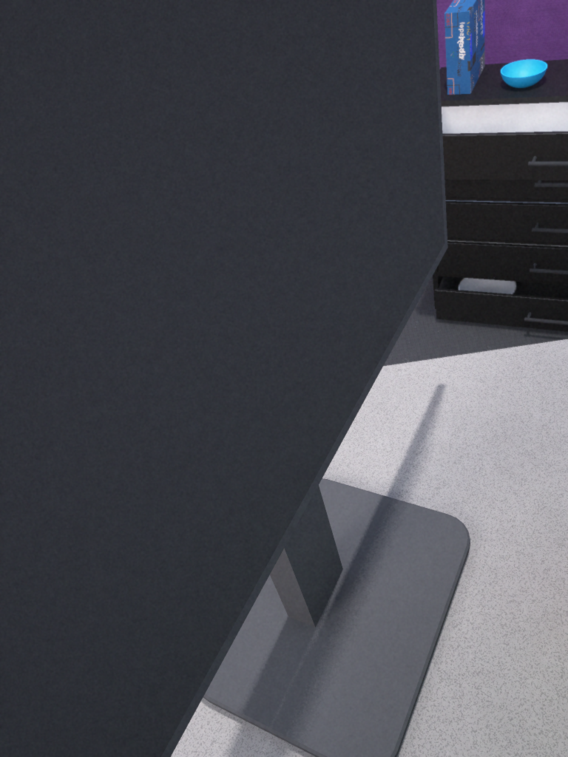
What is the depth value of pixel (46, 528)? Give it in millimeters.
235mm
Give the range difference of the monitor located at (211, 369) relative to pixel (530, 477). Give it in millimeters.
-285mm
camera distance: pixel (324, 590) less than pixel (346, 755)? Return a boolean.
false
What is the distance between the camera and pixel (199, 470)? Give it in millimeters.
315mm
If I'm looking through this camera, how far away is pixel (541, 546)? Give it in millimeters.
544mm
